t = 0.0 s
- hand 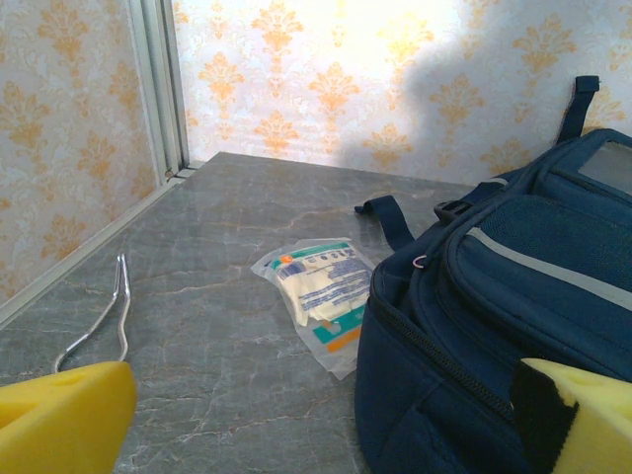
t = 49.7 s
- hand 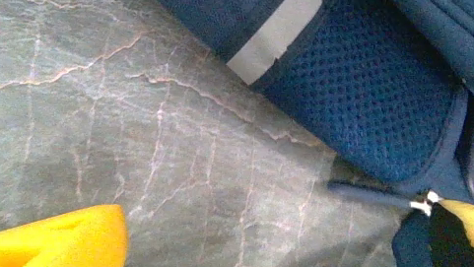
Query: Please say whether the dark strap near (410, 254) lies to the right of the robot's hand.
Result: Yes
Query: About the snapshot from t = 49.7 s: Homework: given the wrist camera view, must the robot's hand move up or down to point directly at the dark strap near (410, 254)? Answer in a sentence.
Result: For pointing at the dark strap near (410, 254), the required shift in the wrist image is down.
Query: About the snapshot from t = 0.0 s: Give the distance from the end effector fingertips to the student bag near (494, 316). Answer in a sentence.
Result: The distance separating the student bag near (494, 316) from the fingertips is 11.9 centimetres.
